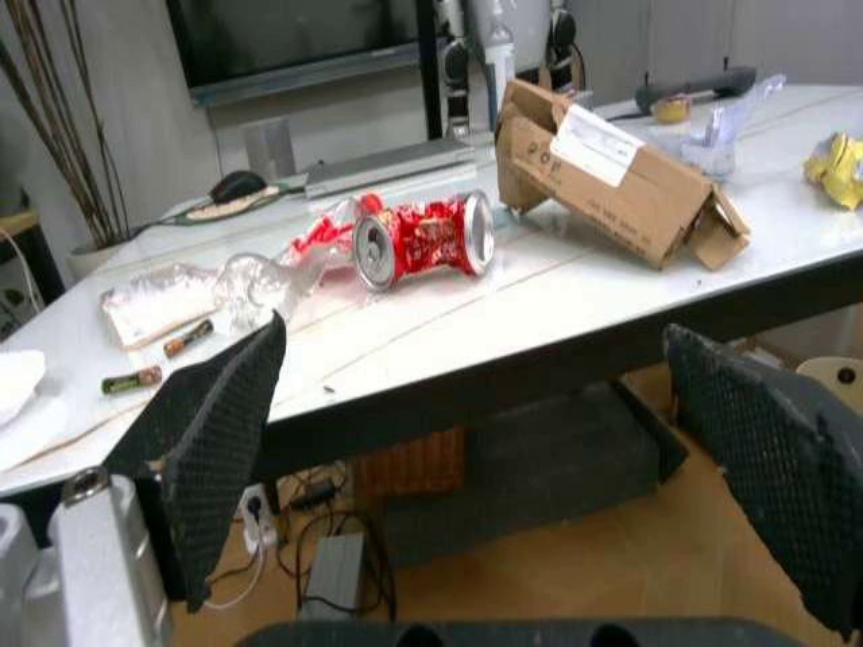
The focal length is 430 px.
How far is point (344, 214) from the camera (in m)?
0.482
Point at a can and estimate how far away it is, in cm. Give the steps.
Pixel: (406, 239)
Edges: (354, 247), (492, 234)
Apparent span = sqrt((492 - 354)^2 + (247 - 234)^2) = 139 px
True span ≈ 12.9 cm
Distance = focal length * true span / apparent span = 430 * 12.9 / 139 = 39.9 cm
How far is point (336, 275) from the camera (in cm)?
45.3
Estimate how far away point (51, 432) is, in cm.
30.7
